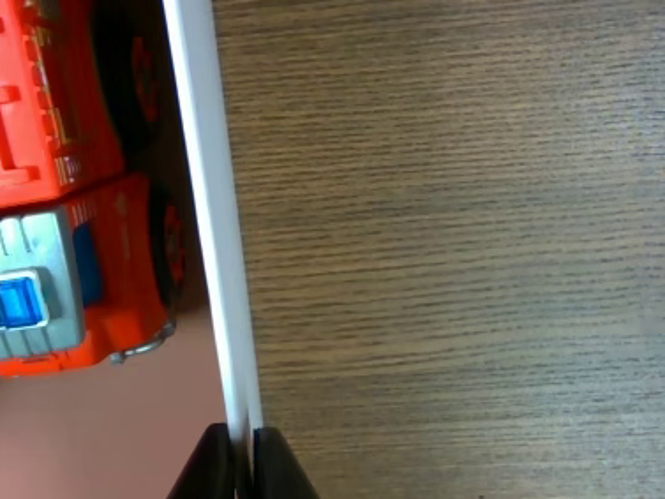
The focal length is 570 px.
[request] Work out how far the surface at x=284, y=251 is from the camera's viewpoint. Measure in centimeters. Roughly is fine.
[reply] 18 centimeters
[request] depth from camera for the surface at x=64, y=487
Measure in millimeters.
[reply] 187 millimeters
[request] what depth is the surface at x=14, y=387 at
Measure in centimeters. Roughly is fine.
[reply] 17 centimeters
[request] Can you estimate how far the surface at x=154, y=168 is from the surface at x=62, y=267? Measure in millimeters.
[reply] 67 millimeters
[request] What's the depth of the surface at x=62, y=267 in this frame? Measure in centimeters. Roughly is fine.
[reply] 10 centimeters
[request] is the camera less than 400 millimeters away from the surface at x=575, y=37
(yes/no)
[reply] Yes
